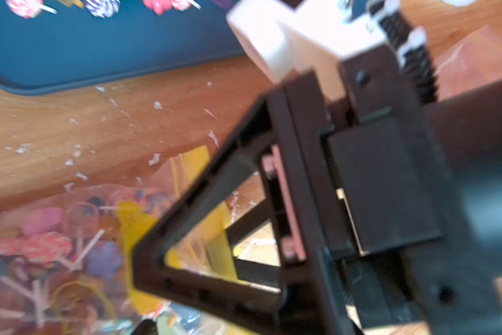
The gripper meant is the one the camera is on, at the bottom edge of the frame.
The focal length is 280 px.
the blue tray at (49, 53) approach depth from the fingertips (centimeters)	17.8
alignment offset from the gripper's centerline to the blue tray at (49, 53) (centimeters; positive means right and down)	[-15.4, -6.6]
